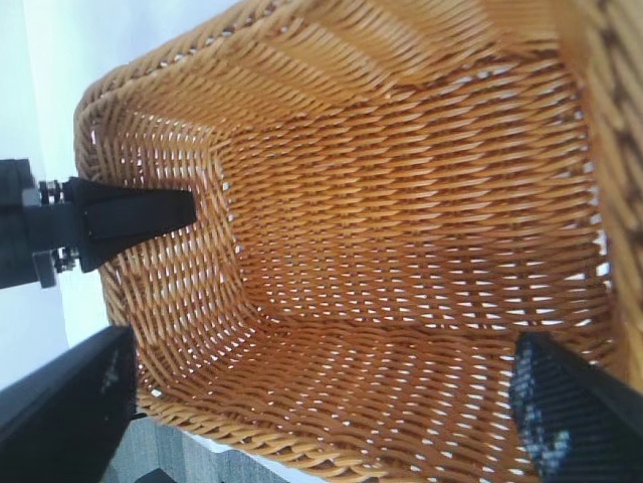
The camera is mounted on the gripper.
depth of point column 87, row 452: 100 mm
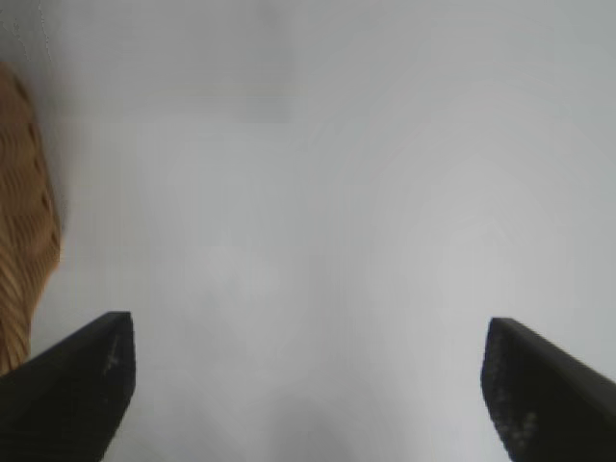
depth of point column 83, row 64: 273 mm
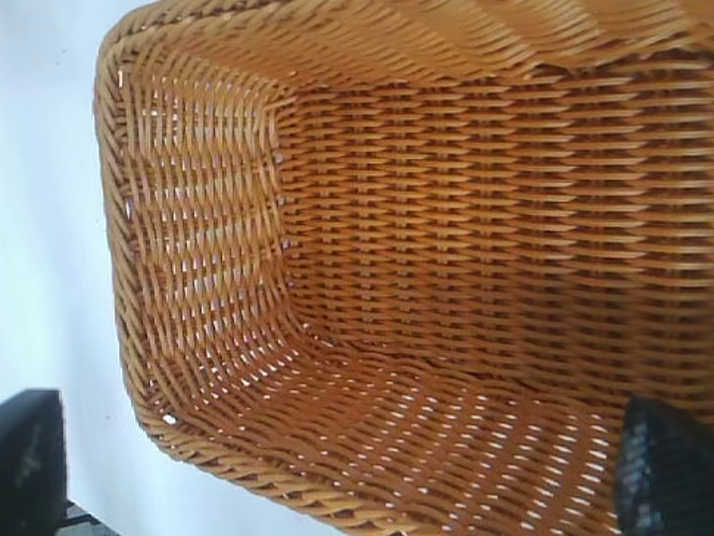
depth of point column 536, row 340: 292 mm
